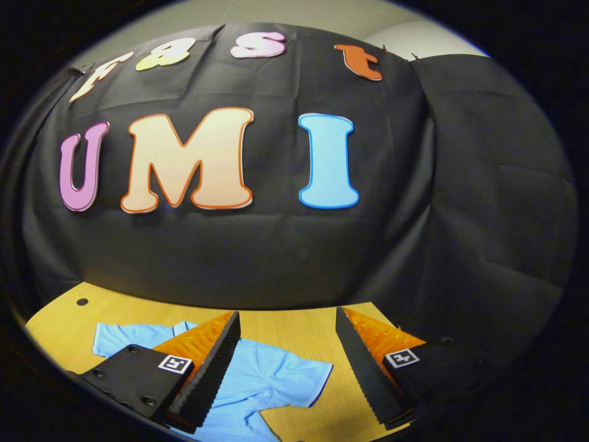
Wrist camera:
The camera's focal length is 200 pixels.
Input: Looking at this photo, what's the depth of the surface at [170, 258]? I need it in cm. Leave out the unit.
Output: 42.9
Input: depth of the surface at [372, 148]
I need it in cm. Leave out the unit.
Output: 52.2
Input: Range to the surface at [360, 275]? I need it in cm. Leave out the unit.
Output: 59.0
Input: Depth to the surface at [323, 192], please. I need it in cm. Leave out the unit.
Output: 49.8
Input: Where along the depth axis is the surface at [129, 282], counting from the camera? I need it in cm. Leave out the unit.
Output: 40.6
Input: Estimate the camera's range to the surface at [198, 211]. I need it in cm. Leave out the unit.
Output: 42.6
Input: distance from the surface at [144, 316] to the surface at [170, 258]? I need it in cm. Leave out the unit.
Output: 21.4
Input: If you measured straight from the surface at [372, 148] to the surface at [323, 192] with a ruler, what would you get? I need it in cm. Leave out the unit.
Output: 22.9
